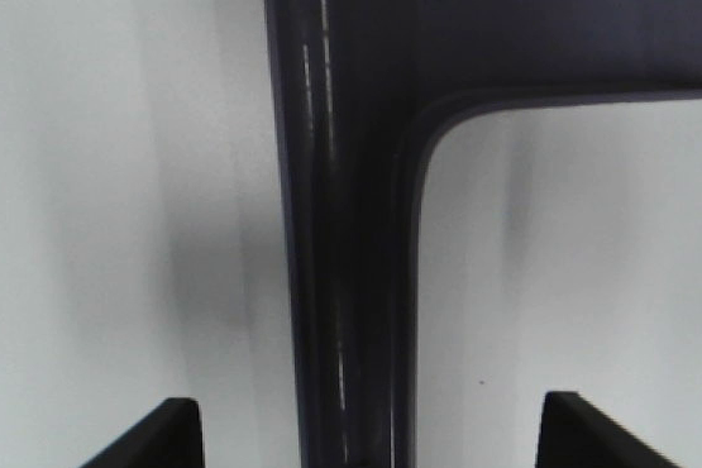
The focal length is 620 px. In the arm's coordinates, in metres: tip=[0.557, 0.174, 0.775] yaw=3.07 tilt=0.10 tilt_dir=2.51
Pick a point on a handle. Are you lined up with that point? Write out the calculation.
Handle: at (347, 253)
Spot straight below the gripper: (351, 333)
Offset right in the image ≈ -0.002 m
Offset up in the image ≈ 0.021 m
Image right, in the arm's axes = (cos(yaw), sin(yaw)) = (cos(3.07), sin(3.07)) = (-0.997, 0.072)
Image up, in the arm's axes = (-sin(yaw), cos(yaw)) = (-0.072, -0.997)
Move = offset right * image right + offset up * image up = -0.002 * (-0.997, 0.072) + 0.021 * (-0.072, -0.997) = (0.000, -0.021) m
Target = tip + move = (0.557, 0.174) + (0.000, -0.021) = (0.557, 0.153) m
Length of the move = sqrt(0.000^2 + (-0.021)^2) = 0.021 m
Lined up (within 0.02 m)? 0.021 >= 0.02, so no
